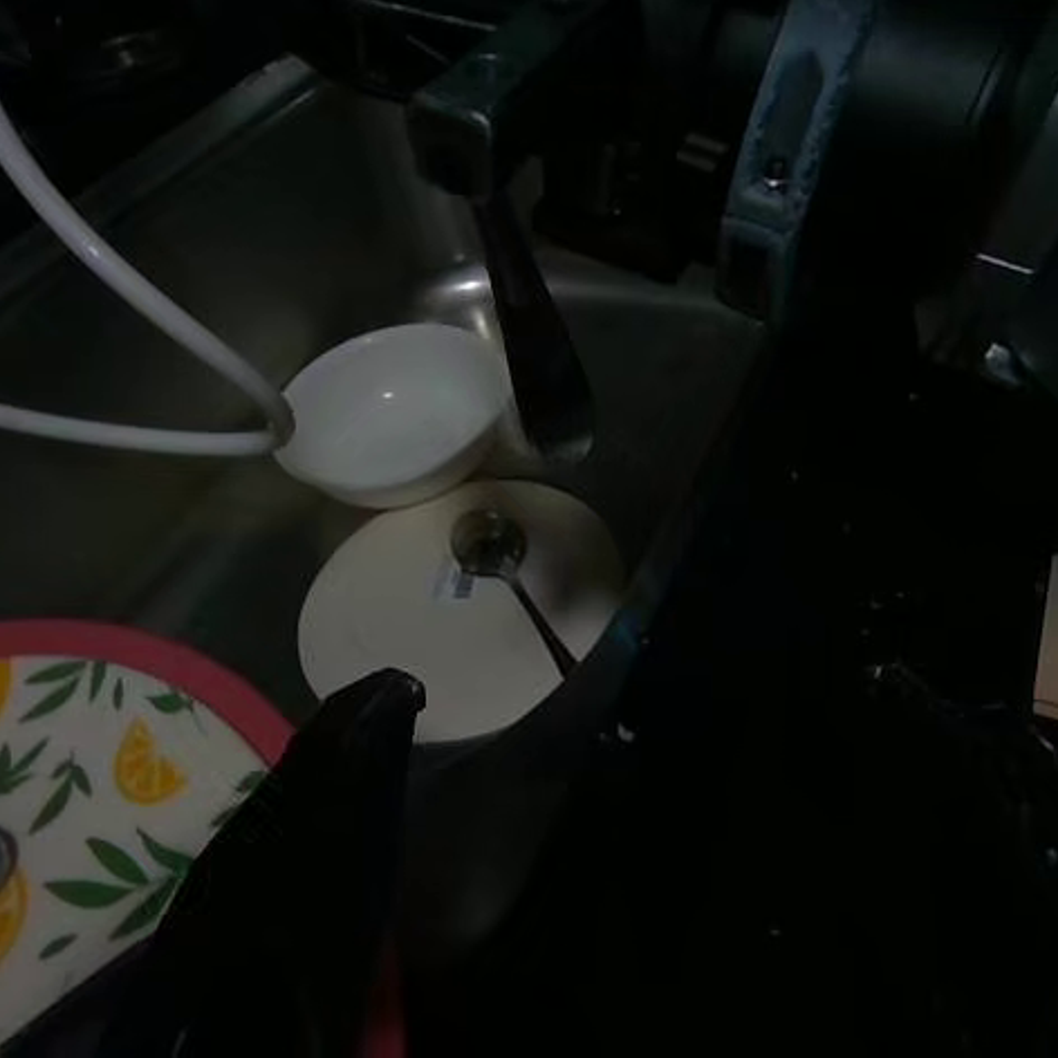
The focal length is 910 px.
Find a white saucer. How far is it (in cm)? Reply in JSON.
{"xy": [393, 604], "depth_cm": 49.7}
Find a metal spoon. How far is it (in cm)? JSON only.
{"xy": [487, 541], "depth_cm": 51.5}
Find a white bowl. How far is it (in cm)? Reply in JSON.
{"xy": [397, 409], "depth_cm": 55.4}
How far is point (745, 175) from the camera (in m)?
0.128
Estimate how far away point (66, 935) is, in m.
0.159
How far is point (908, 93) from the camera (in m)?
0.122
